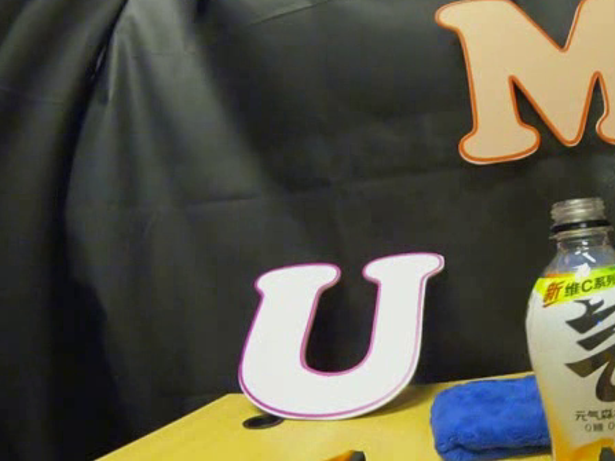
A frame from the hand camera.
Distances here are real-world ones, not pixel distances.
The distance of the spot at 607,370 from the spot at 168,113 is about 89 cm.
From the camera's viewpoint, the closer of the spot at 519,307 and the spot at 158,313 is the spot at 519,307.
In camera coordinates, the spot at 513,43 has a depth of 64 cm.
